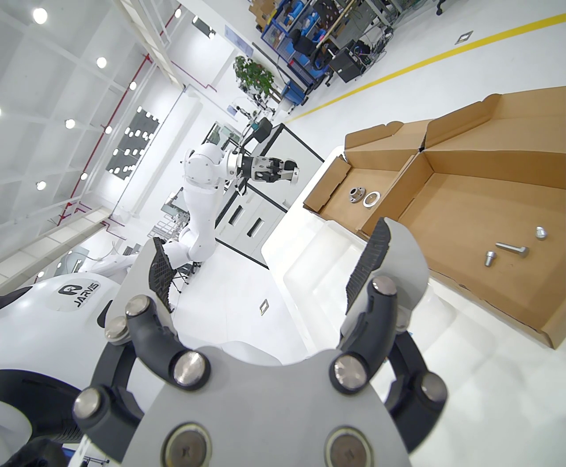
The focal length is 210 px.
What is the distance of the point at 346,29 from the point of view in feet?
10.965

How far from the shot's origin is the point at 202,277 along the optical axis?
450.0 cm

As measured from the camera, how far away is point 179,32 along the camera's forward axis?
15.267 feet

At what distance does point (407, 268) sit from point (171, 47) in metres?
6.824

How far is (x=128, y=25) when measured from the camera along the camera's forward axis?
3.530 m

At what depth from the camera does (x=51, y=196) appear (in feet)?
14.581

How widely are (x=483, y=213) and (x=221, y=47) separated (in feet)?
21.270

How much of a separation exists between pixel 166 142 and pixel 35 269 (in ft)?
12.968

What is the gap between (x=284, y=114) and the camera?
18.089ft

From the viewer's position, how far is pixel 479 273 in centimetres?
29.7

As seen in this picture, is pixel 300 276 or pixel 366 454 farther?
pixel 300 276

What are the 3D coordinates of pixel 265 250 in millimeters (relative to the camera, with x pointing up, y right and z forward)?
(-109, -39, 1019)

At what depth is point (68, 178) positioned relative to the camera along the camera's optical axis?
472.7cm

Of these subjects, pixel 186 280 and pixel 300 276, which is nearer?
pixel 300 276

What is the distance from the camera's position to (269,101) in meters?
5.335

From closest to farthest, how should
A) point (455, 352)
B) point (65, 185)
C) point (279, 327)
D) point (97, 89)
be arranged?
point (455, 352), point (279, 327), point (97, 89), point (65, 185)

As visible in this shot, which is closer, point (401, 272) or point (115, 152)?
point (401, 272)

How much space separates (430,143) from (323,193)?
0.363 m

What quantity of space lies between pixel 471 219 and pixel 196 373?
0.470m

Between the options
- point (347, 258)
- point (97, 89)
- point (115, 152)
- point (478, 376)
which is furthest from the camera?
point (115, 152)

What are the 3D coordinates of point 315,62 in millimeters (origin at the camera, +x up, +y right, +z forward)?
(3457, 913, 4230)

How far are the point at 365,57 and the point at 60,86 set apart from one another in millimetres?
4984

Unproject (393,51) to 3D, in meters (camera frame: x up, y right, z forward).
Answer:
(2.455, 1.689, 2.722)
